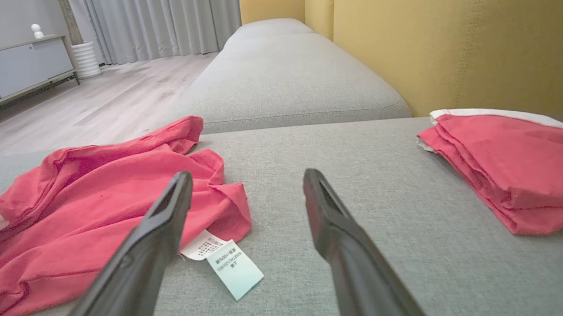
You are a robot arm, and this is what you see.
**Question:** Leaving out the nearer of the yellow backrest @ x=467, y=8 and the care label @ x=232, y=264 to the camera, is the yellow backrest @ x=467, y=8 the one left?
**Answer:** yes

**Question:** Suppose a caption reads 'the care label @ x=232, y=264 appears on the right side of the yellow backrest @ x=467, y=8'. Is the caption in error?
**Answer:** yes

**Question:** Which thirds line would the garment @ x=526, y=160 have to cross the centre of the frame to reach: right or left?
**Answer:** left

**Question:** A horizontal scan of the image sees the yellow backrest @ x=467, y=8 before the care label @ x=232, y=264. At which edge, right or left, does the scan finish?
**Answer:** left

